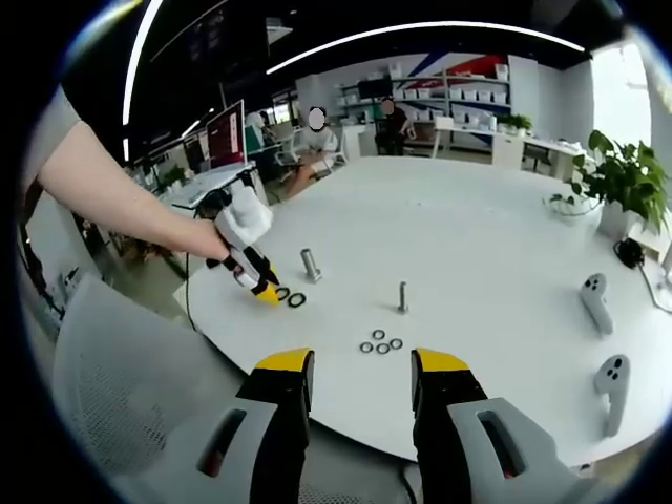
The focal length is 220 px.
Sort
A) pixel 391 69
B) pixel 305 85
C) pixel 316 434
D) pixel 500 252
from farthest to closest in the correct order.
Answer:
pixel 305 85, pixel 391 69, pixel 500 252, pixel 316 434

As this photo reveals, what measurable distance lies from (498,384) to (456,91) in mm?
5566

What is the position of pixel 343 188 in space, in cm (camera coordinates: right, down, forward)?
(-3.8, -24.7, 82.4)

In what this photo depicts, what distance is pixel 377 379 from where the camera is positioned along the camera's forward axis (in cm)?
25.0

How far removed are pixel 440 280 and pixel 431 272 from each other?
0.090 feet

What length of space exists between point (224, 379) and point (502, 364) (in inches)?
16.31

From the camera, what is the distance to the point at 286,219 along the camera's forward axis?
0.674 m

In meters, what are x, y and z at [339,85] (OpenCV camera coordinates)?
(-0.381, -4.474, 4.695)

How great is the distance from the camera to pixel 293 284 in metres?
0.425

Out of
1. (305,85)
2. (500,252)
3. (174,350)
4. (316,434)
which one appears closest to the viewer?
(316,434)

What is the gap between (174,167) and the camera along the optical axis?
2.152 meters

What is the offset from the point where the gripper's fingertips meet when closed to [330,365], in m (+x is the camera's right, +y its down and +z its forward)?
(-0.044, 0.099, 0.148)

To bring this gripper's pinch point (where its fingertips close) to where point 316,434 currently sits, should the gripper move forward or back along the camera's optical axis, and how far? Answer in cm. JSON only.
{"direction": "forward", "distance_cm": 7.4}

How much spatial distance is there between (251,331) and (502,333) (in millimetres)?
406

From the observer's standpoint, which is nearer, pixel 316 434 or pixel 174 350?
pixel 316 434

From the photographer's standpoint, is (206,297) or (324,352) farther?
(206,297)

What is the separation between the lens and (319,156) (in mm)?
2375

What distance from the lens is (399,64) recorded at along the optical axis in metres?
3.871

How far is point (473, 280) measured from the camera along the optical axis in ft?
1.171

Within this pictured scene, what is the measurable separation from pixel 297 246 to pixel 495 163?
9.189ft

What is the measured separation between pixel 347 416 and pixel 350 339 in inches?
4.58

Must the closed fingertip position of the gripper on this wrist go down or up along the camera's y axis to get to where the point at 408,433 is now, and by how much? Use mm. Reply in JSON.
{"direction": "down", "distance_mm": 149}

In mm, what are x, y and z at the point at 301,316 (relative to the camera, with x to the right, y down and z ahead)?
(-87, 106, 355)

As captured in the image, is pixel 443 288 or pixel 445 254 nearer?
pixel 443 288

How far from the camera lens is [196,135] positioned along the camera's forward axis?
3.836 m

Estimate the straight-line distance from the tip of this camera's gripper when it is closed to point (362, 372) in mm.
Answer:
168

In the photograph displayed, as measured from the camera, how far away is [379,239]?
1.647ft
